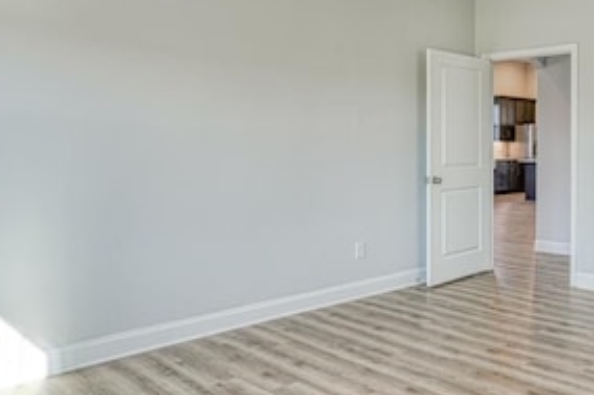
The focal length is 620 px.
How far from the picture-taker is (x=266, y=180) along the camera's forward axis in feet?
14.7

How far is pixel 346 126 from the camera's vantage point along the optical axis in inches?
192

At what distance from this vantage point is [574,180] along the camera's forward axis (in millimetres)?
4890

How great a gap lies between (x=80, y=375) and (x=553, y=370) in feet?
8.35

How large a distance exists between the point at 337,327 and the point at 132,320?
4.10 feet

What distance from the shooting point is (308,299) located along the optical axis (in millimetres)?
4733

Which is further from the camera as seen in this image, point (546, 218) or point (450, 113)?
point (546, 218)

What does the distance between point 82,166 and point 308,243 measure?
165cm

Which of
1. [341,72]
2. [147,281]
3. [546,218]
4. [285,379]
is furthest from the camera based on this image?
[546,218]

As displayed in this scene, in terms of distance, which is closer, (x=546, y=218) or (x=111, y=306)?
(x=111, y=306)

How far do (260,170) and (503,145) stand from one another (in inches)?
376

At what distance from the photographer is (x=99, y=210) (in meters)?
3.85

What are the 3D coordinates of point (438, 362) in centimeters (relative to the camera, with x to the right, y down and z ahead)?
(81, 93, 348)

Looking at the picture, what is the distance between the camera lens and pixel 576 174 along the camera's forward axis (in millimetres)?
4864

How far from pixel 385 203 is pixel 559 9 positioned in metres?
2.25

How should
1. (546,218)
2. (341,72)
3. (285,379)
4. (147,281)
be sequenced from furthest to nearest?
1. (546,218)
2. (341,72)
3. (147,281)
4. (285,379)

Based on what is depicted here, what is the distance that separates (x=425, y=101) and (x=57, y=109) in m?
2.88

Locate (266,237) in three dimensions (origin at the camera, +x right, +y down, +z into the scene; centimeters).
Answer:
(-17, 27, 451)

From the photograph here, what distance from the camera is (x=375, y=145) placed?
199 inches

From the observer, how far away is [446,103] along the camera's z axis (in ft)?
17.2

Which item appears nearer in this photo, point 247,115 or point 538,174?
point 247,115

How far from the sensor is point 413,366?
3.45m

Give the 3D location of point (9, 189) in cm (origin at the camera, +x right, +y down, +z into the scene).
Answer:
(-140, -6, 358)
